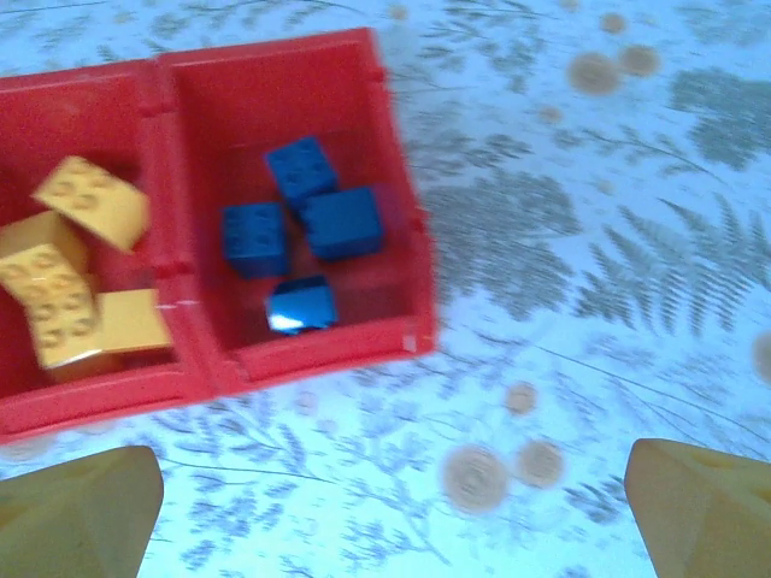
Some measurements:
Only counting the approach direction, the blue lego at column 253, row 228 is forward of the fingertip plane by 18.7 centimeters.
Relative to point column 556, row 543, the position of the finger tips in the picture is higher.
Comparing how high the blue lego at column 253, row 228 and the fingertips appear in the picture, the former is higher.
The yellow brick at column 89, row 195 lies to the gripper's left.
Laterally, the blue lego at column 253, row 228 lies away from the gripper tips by 7.7 centimeters to the left.
